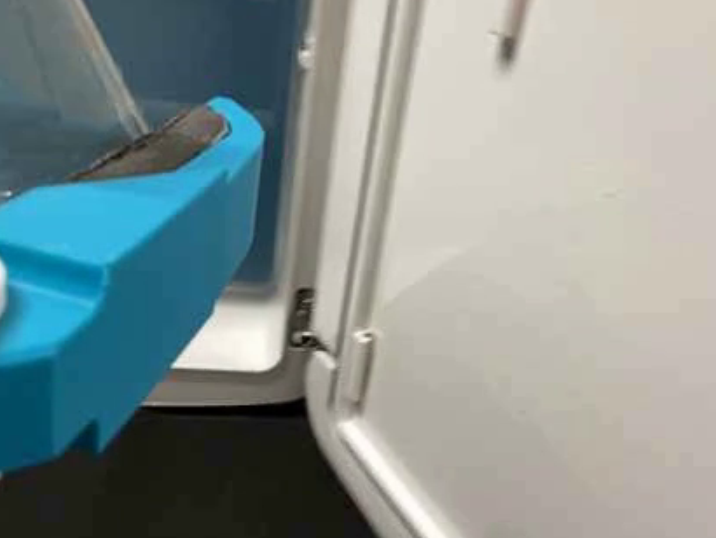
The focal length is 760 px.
Can you tell how far the white door at pixel (659, 233) is from the camera? (in m) -> 0.200 m
Let me know the depth of the point at (229, 411). (in m) -> 0.404 m
I need the actual distance from the white door at pixel (659, 233) to the point at (654, 470), not the on-screen one. (in m) -> 0.065 m
